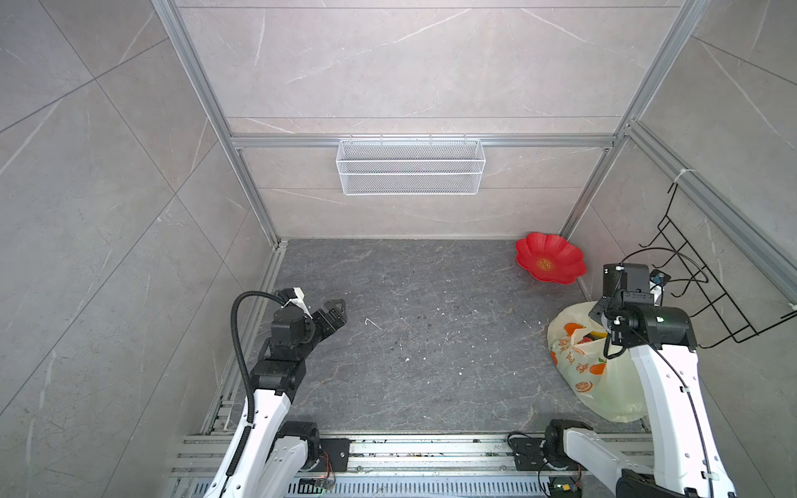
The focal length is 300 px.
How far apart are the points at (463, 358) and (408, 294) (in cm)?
28.1
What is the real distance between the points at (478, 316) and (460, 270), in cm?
19.5
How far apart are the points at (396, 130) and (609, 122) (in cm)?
64.7
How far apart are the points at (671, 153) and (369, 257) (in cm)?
94.6
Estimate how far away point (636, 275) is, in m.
0.502
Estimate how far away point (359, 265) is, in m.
1.150
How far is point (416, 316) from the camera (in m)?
1.003
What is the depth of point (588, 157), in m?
0.998
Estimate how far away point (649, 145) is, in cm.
81.3
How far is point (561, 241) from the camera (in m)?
1.171
